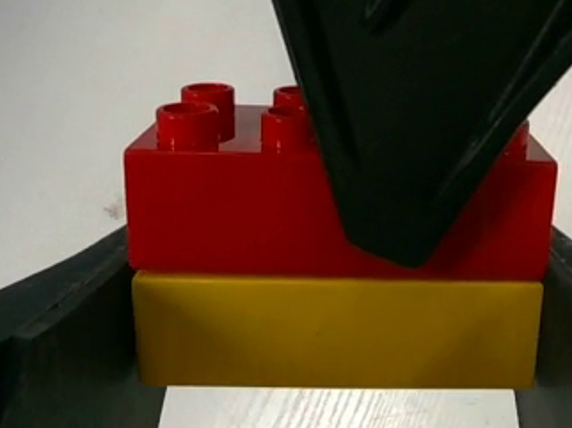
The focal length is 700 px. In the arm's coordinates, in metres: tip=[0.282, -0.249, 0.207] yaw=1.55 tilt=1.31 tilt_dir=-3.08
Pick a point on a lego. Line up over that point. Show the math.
Lego: at (208, 331)
Going straight down, the gripper lands at: (339, 221)
Offset right in the picture ≈ -0.010 m
Offset up in the picture ≈ -0.027 m
Picture right, in the arm's axes = (cos(yaw), sin(yaw)) = (cos(1.55), sin(1.55)) = (0.021, 1.000)
Picture up, in the arm's axes = (-sin(yaw), cos(yaw)) = (-1.000, 0.021)
Move = offset right × picture right + offset up × picture up = -0.010 × (0.021, 1.000) + (-0.027) × (-1.000, 0.021) = (0.027, -0.011) m
Target = tip + move = (0.282, -0.249) + (0.027, -0.011) = (0.309, -0.260) m
Distance to move = √(0.027² + (-0.011)²) = 0.029 m
Lined up to begin with (within 0.02 m)? 0.029 ≥ 0.02, so no
